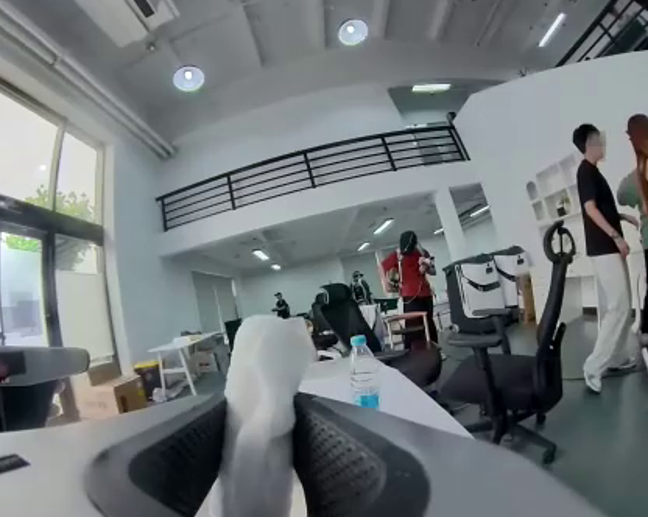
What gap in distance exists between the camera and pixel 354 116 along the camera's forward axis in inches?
170.96

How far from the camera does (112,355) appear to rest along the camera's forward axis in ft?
7.161

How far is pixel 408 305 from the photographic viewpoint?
98.78 inches

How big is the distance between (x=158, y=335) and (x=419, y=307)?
149.90 inches

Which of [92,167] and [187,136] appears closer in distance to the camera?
[92,167]

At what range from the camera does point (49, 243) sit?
152.3cm

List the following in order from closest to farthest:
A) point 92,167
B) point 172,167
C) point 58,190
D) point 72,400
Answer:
point 72,400
point 58,190
point 92,167
point 172,167

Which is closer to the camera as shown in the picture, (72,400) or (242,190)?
(72,400)

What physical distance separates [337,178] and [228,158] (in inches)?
82.43

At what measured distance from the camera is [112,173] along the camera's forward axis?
2.654 metres

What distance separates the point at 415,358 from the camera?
62.08 inches

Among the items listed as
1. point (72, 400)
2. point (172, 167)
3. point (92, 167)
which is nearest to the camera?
point (72, 400)

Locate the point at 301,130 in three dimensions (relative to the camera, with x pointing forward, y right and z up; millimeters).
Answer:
(4205, -343, 2468)

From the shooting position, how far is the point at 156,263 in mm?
3415

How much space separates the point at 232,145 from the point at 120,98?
7.370 ft

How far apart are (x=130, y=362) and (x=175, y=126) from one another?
4.756 metres

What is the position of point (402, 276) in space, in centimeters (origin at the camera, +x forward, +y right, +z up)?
(253.2, 84.7, -18.5)

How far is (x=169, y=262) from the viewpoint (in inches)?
149.14

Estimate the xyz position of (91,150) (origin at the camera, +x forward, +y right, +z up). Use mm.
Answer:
(2458, -3697, 1950)

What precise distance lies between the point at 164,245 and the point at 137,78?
3.392 meters

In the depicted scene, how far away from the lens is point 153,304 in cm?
309.9

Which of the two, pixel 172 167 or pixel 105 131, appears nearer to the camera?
pixel 105 131

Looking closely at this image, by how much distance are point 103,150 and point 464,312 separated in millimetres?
6307
